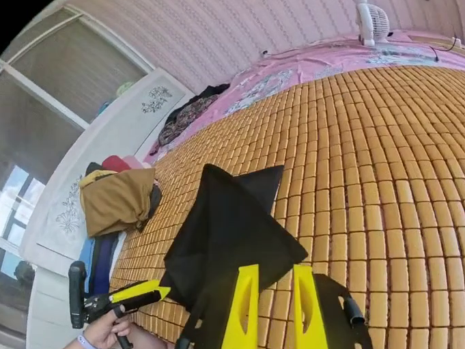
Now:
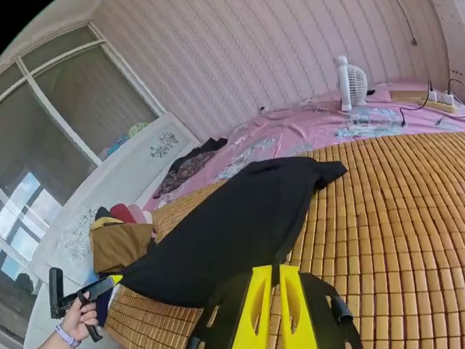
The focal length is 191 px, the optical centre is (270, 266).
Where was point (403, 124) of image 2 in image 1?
[436, 60]
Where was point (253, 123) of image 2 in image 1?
[257, 65]
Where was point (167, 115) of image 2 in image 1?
[157, 71]
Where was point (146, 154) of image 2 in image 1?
[137, 110]
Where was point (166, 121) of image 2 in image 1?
[157, 76]
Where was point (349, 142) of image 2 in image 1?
[387, 67]
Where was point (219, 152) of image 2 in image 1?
[223, 94]
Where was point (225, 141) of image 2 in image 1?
[227, 85]
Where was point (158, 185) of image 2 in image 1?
[154, 140]
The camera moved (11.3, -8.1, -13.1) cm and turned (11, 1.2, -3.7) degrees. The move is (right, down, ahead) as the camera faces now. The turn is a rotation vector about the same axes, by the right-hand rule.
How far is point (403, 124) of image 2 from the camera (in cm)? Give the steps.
In image 1: (436, 60)
Lens distortion: too large to triangulate
Depth by eye: about 52.6 cm
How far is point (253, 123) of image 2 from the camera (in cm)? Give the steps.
In image 1: (257, 65)
Lens distortion: too large to triangulate
Depth by eye: about 130.7 cm
